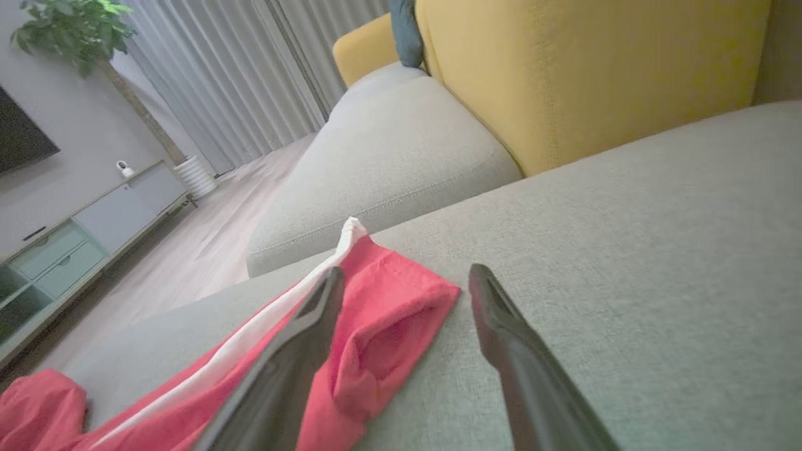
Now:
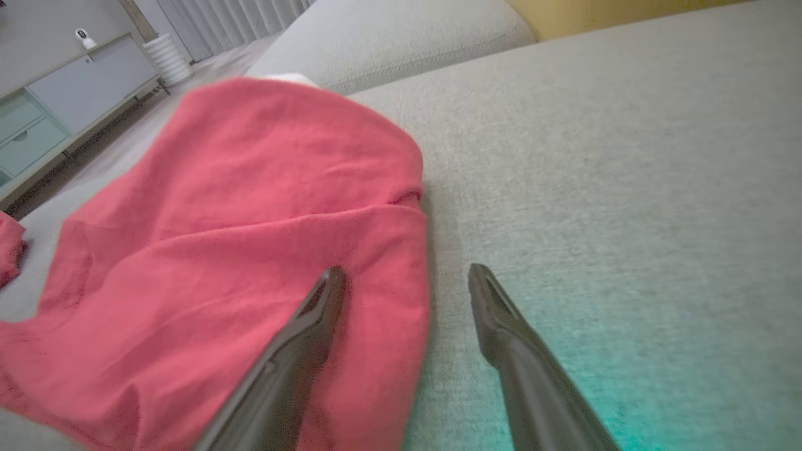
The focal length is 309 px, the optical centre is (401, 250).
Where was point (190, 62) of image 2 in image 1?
[215, 176]
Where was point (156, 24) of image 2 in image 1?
[185, 149]
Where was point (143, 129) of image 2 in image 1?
[173, 242]
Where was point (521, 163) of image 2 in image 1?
hidden
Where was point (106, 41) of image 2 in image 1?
[142, 169]
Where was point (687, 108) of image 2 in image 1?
[630, 282]
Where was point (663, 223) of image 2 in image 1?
[615, 414]
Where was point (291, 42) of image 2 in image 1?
[306, 178]
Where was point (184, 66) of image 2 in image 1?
[210, 180]
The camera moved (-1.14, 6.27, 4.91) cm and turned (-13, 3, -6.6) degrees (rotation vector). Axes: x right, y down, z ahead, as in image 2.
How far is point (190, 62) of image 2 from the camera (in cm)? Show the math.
Match in image 1: (215, 176)
Lens distortion: small
Without the rotation = (215, 176) rotated by (13, -3, 6.6) degrees = (188, 66)
Shift in y = 66 - 62 = 4 px, too small to triangulate
Depth ≈ 326.6 cm
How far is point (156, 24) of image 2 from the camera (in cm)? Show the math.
Match in image 1: (185, 149)
Lens distortion: too large to triangulate
Depth ≈ 280.2 cm
